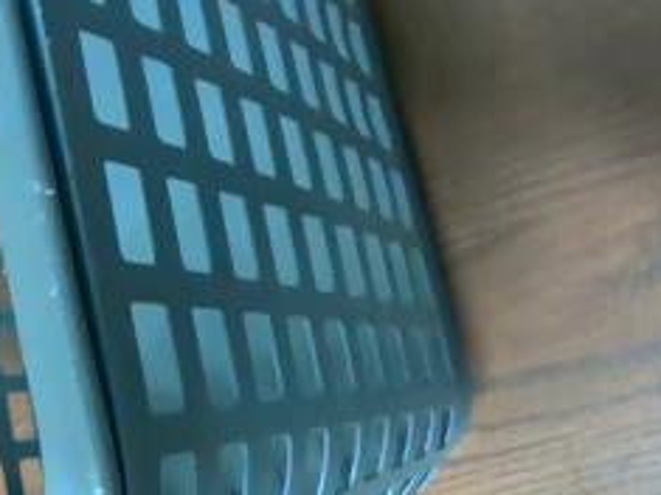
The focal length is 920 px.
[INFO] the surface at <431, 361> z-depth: 14 inches.
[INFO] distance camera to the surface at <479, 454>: 16 inches.
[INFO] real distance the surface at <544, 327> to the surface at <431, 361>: 3 inches.
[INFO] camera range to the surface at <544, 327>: 16 inches.
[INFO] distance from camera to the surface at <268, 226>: 11 inches.
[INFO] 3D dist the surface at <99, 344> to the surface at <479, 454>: 11 inches.
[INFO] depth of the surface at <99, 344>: 7 inches.
